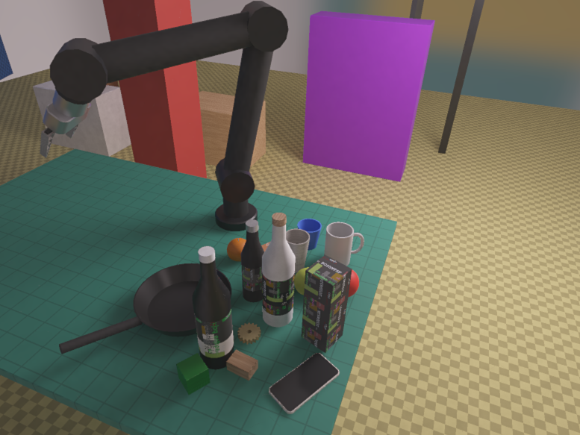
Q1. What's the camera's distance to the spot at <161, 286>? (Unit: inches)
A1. Estimated at 43.6 inches.

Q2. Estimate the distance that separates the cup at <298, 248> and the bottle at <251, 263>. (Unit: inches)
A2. Looks like 6.5 inches.

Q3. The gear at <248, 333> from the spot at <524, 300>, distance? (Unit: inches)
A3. That's roughly 64.2 inches.

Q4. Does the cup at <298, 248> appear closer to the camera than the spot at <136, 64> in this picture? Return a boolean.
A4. false

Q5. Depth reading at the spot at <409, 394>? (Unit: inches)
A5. It's roughly 62.8 inches from the lens.

